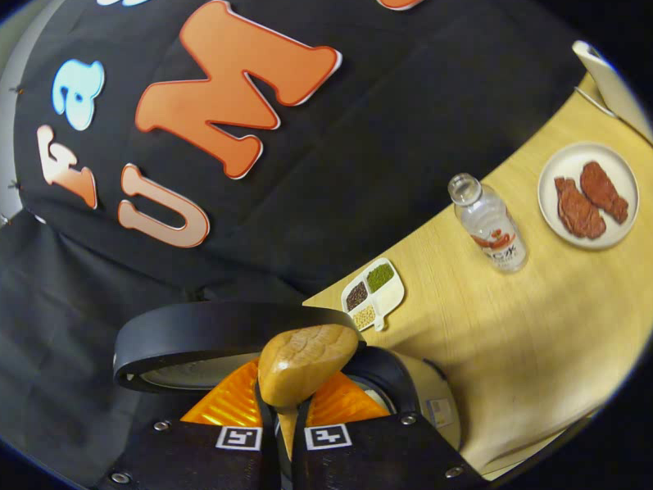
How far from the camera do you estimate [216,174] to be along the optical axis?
50.6 cm

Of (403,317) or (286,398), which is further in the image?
(403,317)

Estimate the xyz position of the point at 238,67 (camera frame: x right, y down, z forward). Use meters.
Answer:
(-0.135, -0.351, 0.339)

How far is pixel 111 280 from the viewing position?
687 mm

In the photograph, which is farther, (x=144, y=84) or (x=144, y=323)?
(x=144, y=84)

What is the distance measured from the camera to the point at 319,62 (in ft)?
1.12

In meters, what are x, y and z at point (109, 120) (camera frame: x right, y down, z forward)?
(-0.475, -0.327, 0.376)

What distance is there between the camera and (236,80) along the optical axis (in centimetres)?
35.8

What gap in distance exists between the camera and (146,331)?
0.364 feet

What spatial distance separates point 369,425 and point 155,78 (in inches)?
23.96

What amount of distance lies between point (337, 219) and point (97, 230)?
0.77 metres

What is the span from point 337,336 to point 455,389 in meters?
0.32

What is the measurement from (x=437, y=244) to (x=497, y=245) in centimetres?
22.3

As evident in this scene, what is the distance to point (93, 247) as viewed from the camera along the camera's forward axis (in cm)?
66.9

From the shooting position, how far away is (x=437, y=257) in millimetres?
488

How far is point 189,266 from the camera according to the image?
739 millimetres

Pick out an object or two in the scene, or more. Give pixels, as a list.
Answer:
- small clear bottle (487, 224)

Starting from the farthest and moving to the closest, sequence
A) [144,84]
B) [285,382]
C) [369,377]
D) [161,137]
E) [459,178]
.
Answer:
[161,137] > [144,84] > [459,178] > [369,377] > [285,382]
